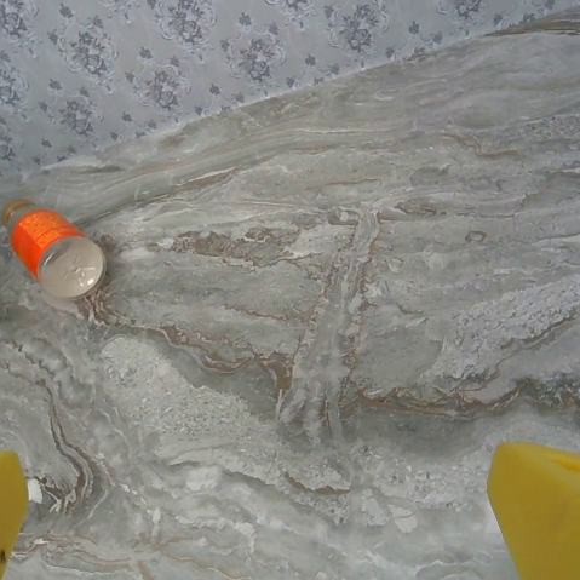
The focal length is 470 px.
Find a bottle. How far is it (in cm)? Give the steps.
Pixel: (55, 251)
Edge pixels: (28, 268), (72, 224)
Apparent size = √((72 - 28)² + (268 - 224)²) = 62 px
Real size ≈ 5.3 cm
Distance = focal length · real size / apparent size = 470 · 5.3 / 62 = 40.2 cm
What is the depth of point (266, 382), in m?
0.333
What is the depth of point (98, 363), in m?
0.388
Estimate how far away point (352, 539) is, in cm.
26.0
